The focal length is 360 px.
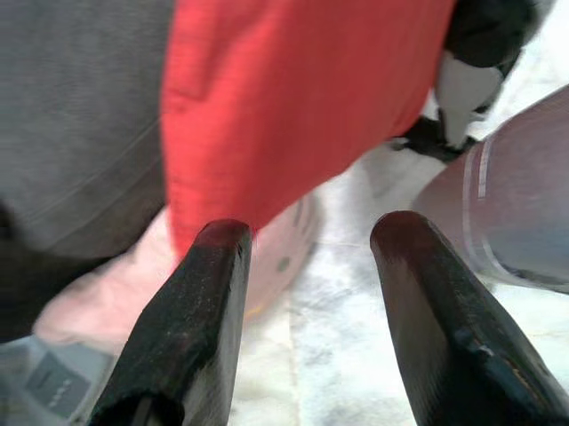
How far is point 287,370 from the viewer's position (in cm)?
67.7

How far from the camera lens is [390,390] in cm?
62.9

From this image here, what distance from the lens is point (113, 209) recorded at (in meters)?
0.406

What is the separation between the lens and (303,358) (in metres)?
0.672

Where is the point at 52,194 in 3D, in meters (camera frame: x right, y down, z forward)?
(-0.241, -0.018, 0.367)

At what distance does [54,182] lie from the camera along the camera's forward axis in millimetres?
364

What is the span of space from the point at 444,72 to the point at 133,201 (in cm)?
38.6

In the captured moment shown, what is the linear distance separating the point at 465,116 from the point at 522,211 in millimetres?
357

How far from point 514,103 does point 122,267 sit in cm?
68.3

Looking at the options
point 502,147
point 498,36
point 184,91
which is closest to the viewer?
point 184,91

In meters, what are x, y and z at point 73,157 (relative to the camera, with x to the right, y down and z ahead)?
(-0.217, -0.055, 0.361)

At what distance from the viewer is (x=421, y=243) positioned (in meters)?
0.080

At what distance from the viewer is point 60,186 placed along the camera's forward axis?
36.7 cm

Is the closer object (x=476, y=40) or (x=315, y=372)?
(x=476, y=40)

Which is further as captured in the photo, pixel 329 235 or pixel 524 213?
pixel 329 235

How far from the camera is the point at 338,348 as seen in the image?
658mm

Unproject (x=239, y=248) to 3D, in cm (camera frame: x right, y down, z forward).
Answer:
(-1.1, 0.8, 8.3)

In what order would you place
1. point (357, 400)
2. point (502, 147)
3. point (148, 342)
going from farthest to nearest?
point (357, 400)
point (502, 147)
point (148, 342)

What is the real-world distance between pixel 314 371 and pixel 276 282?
0.743ft

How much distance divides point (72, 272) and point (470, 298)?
486 mm

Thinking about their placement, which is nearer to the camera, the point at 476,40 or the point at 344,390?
the point at 476,40

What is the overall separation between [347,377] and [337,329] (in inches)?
3.37

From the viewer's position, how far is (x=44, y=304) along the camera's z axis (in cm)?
45.5
